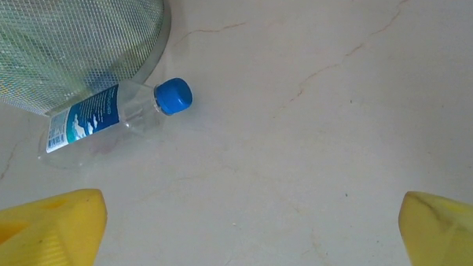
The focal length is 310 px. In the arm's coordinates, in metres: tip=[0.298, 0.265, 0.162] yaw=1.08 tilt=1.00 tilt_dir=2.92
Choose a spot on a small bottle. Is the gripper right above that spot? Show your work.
Small bottle: at (130, 108)
Where the gripper would land: (329, 235)
Offset right in the image ≈ -0.157 m
Offset up in the image ≈ 0.102 m
Image right, in the arm's axes = (cos(yaw), sin(yaw)) = (cos(1.08), sin(1.08)) = (0.471, 0.882)
Image up, in the arm's axes = (-sin(yaw), cos(yaw)) = (-0.882, 0.471)
Move = offset right × image right + offset up × image up = -0.157 × (0.471, 0.882) + 0.102 × (-0.882, 0.471) = (-0.164, -0.090) m
Target = tip + move = (0.298, 0.265) + (-0.164, -0.090) = (0.134, 0.175) m
Length of the move = √((-0.164)² + (-0.090)²) = 0.187 m
Lined up (within 0.02 m)? 0.187 ≥ 0.02, so no
